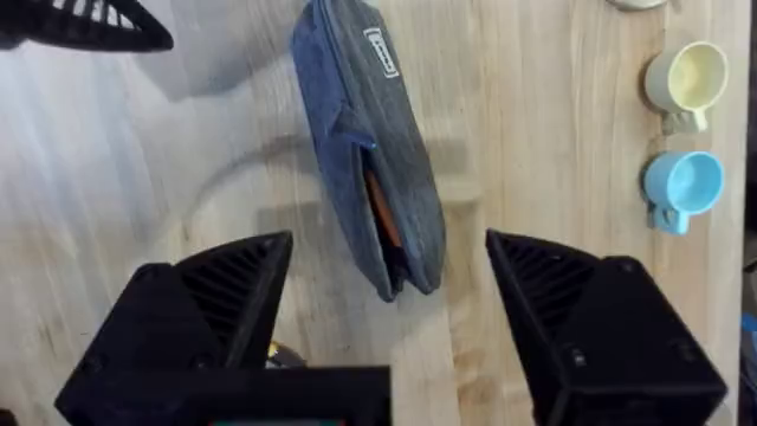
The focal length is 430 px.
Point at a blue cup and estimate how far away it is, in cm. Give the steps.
Position in the image: (680, 182)
Opposite edges: (682, 152), (682, 233)
Apparent size = 233 - 152 = 81 px
Real size ~ 7.1 cm
Depth = focal length * real size / apparent size = 430 * 7.1 / 81 = 37.7 cm
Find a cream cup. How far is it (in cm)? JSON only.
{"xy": [686, 76], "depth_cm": 38.1}
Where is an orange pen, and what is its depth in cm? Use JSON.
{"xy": [381, 210], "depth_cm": 29.4}
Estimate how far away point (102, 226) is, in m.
0.348
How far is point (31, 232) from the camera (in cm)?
34.1
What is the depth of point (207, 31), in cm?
33.3
